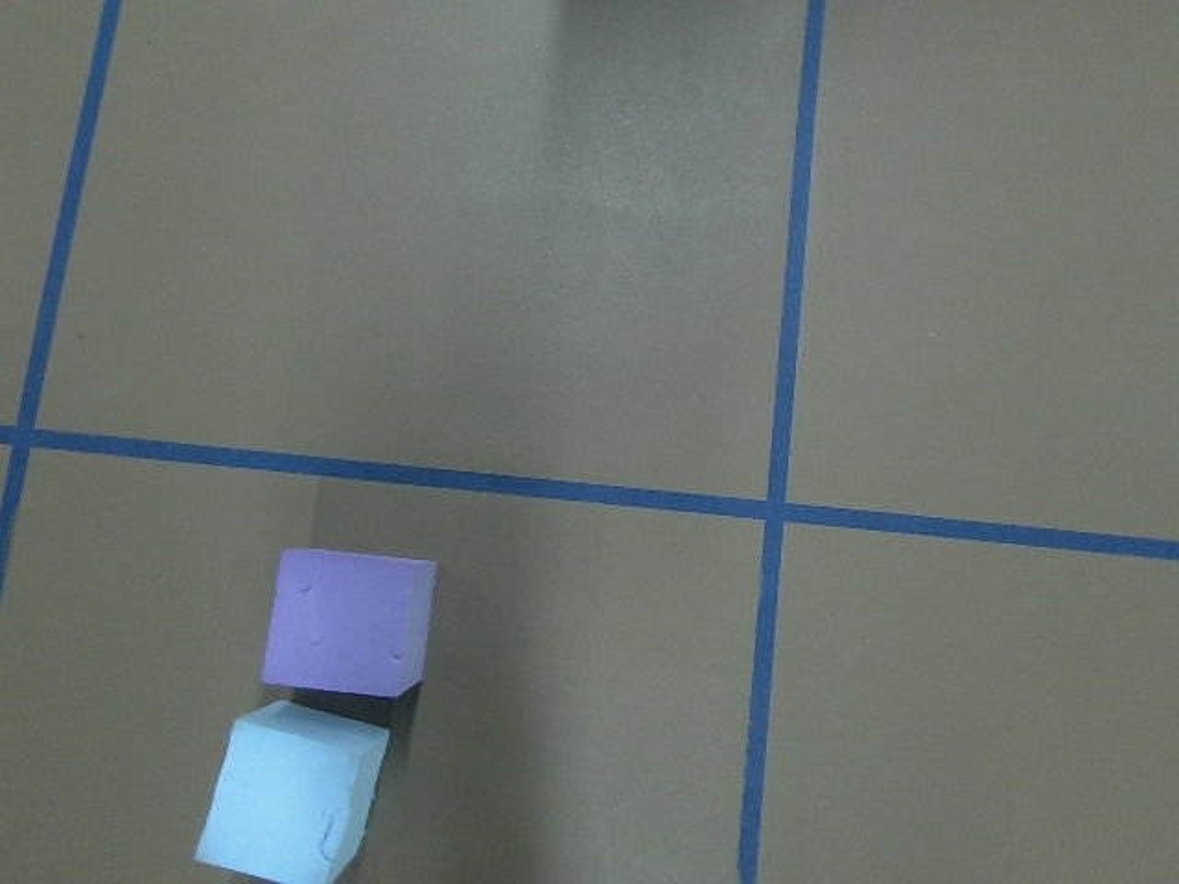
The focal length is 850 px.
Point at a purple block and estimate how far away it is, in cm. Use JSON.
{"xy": [350, 621], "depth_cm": 38.0}
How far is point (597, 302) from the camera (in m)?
0.460
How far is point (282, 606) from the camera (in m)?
0.381
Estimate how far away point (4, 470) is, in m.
0.448
